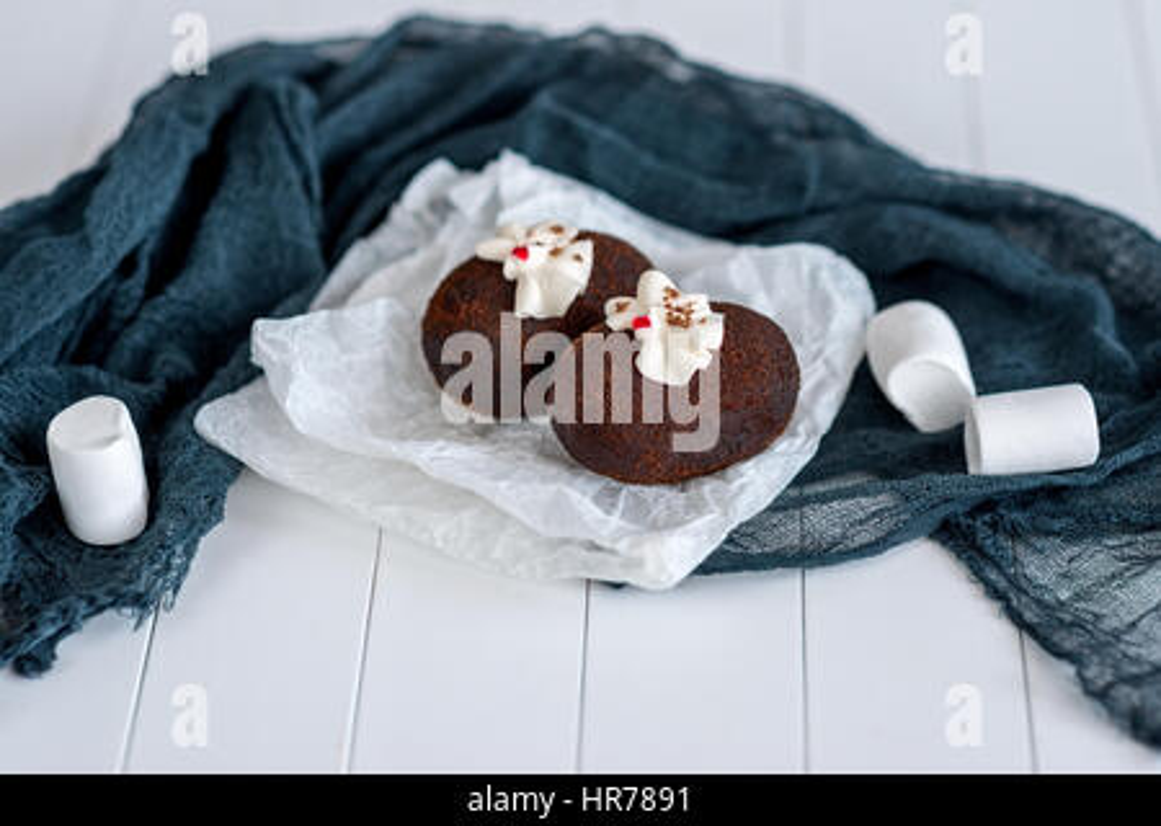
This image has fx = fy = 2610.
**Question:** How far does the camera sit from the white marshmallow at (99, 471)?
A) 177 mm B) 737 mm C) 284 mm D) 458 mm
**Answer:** B

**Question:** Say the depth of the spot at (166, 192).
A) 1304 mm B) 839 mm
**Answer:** B

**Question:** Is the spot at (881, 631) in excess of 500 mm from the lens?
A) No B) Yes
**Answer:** B

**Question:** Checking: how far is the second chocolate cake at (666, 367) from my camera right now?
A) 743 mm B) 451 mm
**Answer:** A

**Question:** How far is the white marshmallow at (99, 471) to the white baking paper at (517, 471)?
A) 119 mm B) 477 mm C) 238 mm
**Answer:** A

